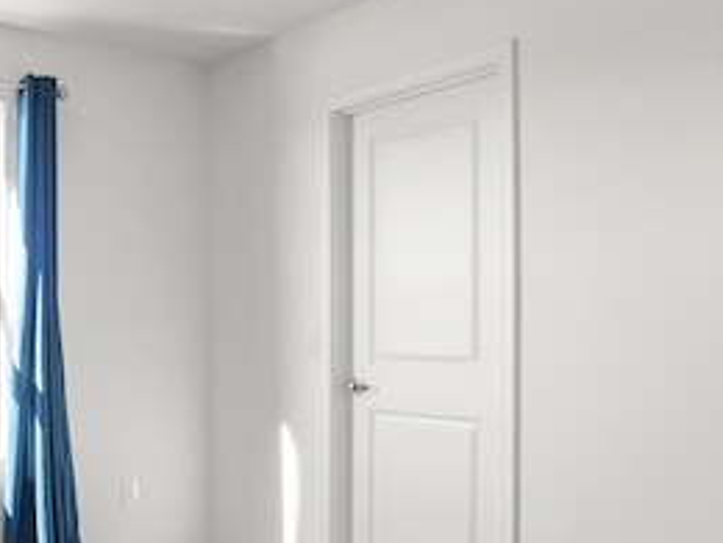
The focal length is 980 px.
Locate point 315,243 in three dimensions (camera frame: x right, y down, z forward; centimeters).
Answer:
(-21, -12, 428)

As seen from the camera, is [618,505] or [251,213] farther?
[251,213]

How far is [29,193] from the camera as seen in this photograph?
409 cm

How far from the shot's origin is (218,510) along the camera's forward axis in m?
4.75

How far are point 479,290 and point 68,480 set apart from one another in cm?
192

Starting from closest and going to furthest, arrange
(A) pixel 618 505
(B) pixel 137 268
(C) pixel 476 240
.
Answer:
(A) pixel 618 505
(C) pixel 476 240
(B) pixel 137 268

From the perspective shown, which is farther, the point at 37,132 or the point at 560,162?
the point at 37,132

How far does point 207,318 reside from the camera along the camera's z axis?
15.9 feet

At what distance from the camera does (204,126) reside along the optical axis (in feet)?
16.0

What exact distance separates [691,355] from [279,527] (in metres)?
2.11

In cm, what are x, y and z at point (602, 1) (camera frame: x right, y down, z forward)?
(73, -84, 327)

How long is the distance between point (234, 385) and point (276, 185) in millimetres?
985

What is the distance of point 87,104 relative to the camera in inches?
174

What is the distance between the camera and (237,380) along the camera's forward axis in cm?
467

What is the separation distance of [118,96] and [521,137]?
2025mm

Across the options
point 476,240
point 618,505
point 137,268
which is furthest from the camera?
point 137,268

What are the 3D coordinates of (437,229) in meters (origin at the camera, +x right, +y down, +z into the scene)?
(0.28, -0.16, 3.87)

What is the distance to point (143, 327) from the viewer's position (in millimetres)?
4581

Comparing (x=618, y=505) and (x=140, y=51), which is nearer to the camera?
(x=618, y=505)

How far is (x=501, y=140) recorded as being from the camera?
3.60m

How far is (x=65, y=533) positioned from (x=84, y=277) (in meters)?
1.15

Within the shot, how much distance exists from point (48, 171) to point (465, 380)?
6.44 ft

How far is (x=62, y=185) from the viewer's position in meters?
4.33
